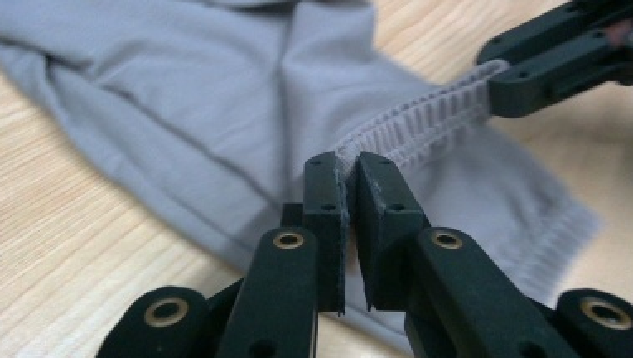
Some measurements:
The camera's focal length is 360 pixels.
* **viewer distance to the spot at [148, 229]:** 6.1 inches.
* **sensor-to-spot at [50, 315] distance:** 5.2 inches.
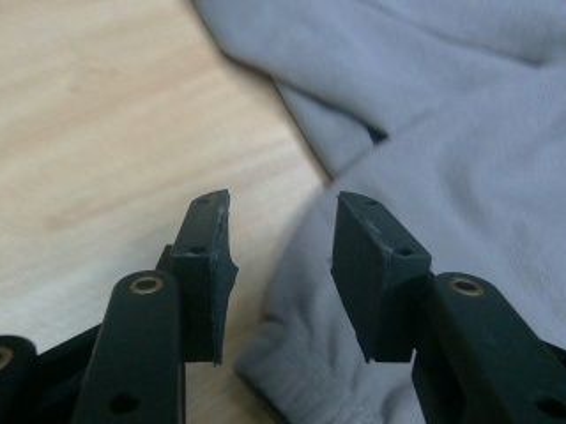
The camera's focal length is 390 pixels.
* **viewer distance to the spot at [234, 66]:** 6.8 inches.
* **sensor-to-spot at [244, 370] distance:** 4.6 inches.
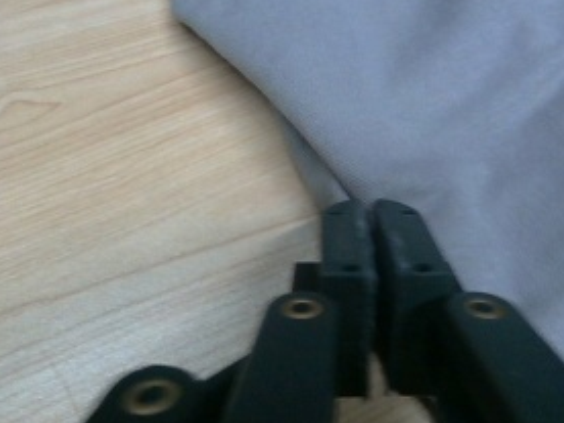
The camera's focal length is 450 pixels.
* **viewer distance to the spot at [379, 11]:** 6.3 inches.
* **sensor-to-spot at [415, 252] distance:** 3.2 inches.
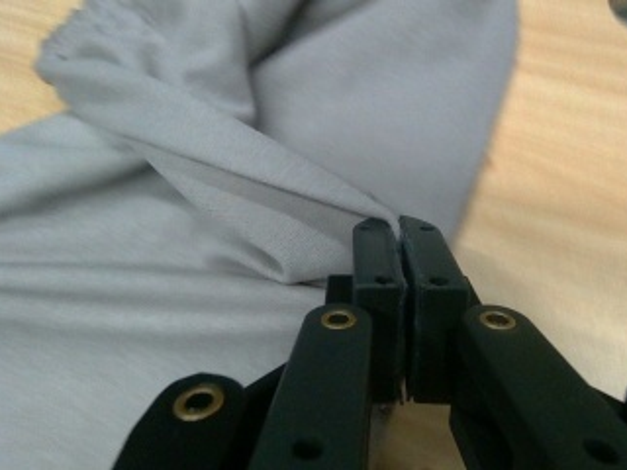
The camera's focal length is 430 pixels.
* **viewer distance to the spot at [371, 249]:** 3.5 inches.
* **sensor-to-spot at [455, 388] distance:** 3.0 inches.
